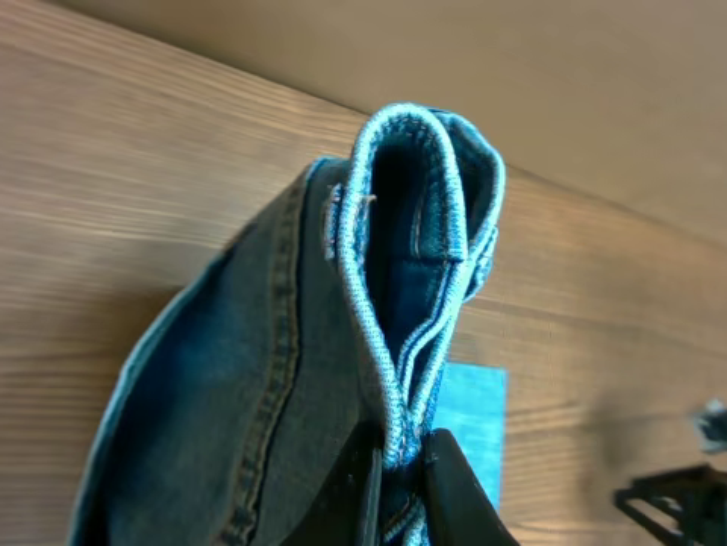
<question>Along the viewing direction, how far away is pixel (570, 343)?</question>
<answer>Around 533 mm.</answer>
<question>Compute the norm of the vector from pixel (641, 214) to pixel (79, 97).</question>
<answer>I'd say 640 mm.</answer>
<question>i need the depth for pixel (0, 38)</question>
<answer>Estimated at 374 mm.</answer>
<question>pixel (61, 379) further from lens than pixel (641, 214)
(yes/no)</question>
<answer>No</answer>
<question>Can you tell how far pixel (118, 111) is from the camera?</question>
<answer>Its depth is about 395 mm.</answer>
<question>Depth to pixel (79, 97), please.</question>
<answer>It's roughly 386 mm from the lens.</answer>
